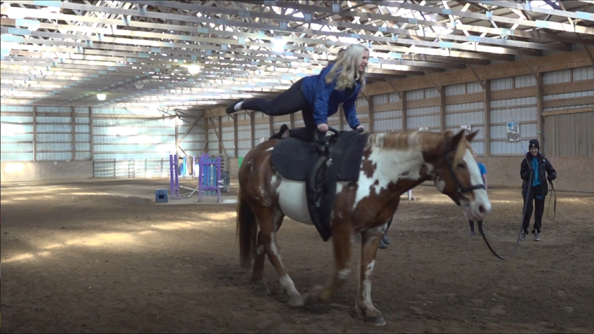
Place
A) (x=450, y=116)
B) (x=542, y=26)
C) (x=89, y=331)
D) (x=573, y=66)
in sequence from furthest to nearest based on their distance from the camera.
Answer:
(x=450, y=116) → (x=573, y=66) → (x=542, y=26) → (x=89, y=331)

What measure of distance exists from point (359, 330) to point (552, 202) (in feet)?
39.5

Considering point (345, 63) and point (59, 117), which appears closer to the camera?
point (345, 63)

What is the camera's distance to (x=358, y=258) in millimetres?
6441

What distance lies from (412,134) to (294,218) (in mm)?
1222

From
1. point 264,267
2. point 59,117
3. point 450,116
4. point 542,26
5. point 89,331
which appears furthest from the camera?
point 59,117

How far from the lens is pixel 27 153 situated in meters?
33.5

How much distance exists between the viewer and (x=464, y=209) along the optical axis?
371cm

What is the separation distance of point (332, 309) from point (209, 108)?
35568mm

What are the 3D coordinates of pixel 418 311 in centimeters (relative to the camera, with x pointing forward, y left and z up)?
(416, -97, -116)

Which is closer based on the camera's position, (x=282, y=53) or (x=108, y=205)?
(x=108, y=205)

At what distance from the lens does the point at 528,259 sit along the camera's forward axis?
6.42 metres

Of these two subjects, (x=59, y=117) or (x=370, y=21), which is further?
(x=59, y=117)

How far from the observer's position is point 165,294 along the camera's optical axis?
4.68m

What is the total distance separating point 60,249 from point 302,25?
37.9 feet

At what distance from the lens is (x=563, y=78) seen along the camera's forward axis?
58.3 ft

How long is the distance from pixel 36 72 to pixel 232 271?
1893 cm

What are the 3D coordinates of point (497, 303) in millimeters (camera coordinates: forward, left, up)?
(4410, -1699, -1160)

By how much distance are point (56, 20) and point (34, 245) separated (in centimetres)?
728

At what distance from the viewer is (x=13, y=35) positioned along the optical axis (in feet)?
48.1

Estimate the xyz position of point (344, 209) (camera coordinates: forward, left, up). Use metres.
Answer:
(3.86, -0.36, -0.32)

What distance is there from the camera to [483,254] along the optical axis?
671 centimetres

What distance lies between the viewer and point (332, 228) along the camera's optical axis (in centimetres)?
397
